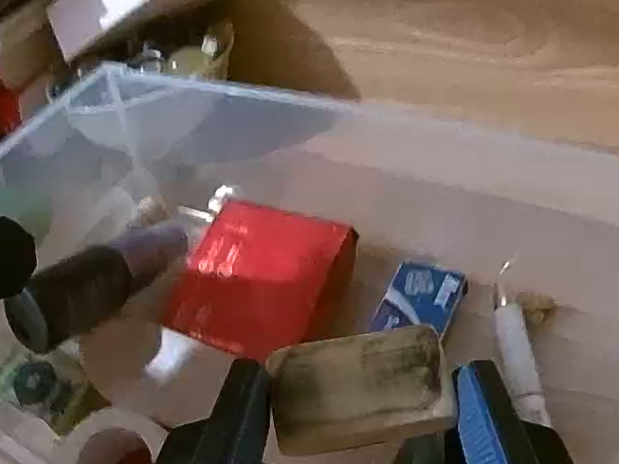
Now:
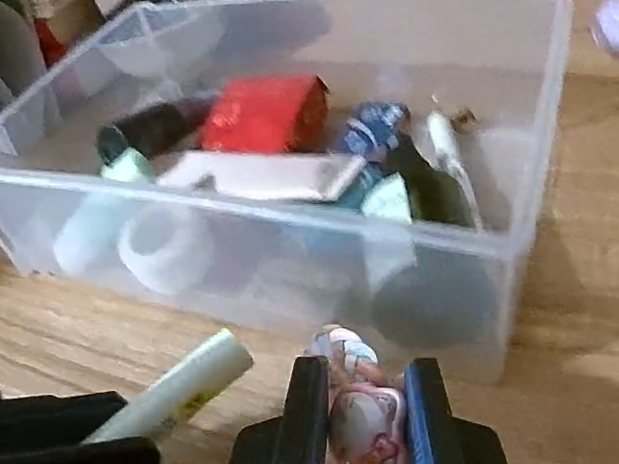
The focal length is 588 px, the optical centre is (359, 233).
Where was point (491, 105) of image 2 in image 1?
[583, 292]
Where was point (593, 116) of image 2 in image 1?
out of view
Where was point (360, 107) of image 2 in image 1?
[402, 269]
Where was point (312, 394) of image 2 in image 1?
on the gripper
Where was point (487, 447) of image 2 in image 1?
on the gripper
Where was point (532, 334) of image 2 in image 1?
out of view
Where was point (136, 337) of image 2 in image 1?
out of view
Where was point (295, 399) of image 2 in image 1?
on the gripper
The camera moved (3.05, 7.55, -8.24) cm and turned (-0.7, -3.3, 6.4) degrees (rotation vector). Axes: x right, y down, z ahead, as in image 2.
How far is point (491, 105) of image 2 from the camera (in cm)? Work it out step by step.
Match in image 1: (583, 292)
Lens distortion: too large to triangulate
Depth by eye ≈ 29.3 cm
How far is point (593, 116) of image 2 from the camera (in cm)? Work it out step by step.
Match in image 1: out of view, so can't triangulate
Depth by eye ≈ 29.2 cm
